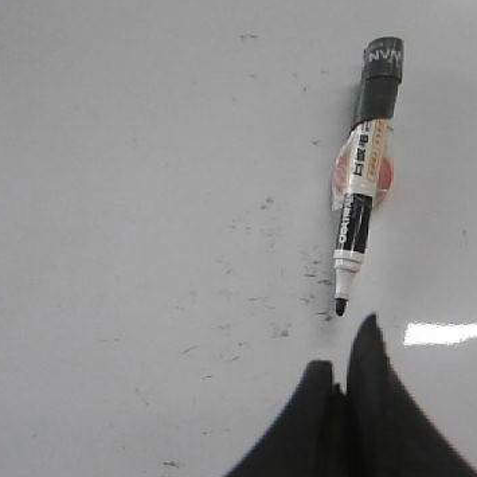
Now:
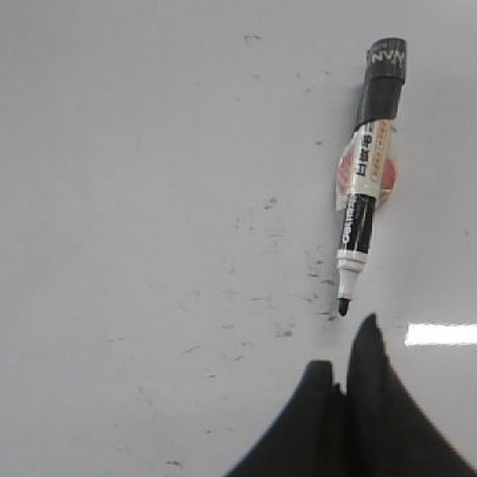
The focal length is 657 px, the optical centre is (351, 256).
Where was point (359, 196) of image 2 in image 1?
[356, 196]
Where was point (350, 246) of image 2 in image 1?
[346, 246]
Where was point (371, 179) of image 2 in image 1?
[368, 178]
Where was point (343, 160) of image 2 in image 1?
[339, 160]
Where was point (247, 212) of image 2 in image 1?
[244, 212]
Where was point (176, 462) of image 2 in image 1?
[173, 463]
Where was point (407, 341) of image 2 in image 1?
[405, 341]
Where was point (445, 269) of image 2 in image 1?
[442, 269]
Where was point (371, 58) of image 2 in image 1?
[368, 57]
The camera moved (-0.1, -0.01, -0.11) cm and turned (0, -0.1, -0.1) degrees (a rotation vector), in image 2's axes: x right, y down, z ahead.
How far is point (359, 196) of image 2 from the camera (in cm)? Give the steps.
Match in image 1: (356, 196)
Lens distortion: small
Corrected for the turn = (356, 196) rotated by (0, 0.1, 0.1) degrees = (357, 196)
Shift in x = 357 − 359 = -2 px, too small to triangulate
Estimated depth ≈ 31.9 cm
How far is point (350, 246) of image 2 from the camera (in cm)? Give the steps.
Match in image 1: (346, 246)
Lens distortion: small
Corrected for the turn = (346, 246) rotated by (0, 0.1, 0.1) degrees = (347, 246)
Shift in x = 347 − 350 = -3 px, too small to triangulate
Estimated depth ≈ 31.6 cm
